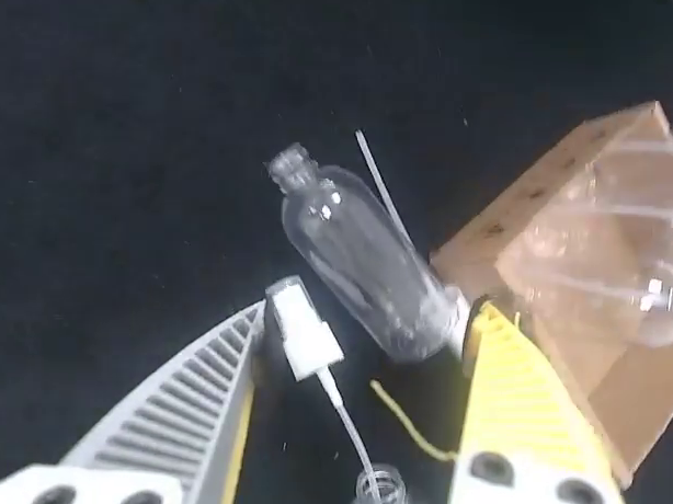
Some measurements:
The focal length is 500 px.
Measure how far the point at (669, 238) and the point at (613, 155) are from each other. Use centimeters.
7.1

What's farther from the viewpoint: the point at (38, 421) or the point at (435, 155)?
point at (435, 155)

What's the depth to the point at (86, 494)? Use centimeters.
6.9

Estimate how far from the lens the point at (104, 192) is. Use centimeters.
20.6

